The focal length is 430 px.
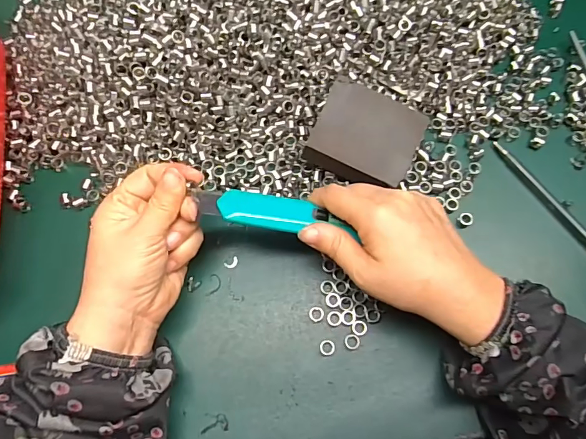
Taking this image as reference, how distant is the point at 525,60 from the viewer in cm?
38.4

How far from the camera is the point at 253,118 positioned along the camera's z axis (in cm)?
36.7

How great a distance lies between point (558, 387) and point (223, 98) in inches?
12.11

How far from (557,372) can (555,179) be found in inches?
6.85

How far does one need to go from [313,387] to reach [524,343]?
14.3cm

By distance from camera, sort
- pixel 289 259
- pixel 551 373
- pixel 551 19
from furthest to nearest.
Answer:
1. pixel 551 19
2. pixel 289 259
3. pixel 551 373

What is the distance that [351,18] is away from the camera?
0.36 meters

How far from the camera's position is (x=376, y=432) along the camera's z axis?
0.975ft

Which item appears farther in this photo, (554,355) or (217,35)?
(217,35)

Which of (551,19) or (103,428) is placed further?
(551,19)

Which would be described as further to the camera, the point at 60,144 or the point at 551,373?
the point at 60,144

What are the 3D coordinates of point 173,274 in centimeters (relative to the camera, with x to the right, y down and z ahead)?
(-8.1, 3.7, 29.8)

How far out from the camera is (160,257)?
272 mm

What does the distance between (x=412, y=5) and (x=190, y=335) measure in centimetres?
32.5

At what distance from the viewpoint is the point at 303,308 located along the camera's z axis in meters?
0.33

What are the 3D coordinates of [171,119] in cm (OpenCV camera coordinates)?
(-10.0, -8.3, 35.8)

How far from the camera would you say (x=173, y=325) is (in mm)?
324

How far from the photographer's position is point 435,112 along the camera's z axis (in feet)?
1.20

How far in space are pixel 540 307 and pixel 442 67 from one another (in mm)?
219

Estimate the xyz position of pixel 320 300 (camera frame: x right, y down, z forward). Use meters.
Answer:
(0.021, 0.060, 0.326)

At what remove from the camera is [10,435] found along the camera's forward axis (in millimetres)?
241

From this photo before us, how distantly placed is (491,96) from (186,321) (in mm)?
317

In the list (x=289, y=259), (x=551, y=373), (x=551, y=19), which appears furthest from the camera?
(x=551, y=19)
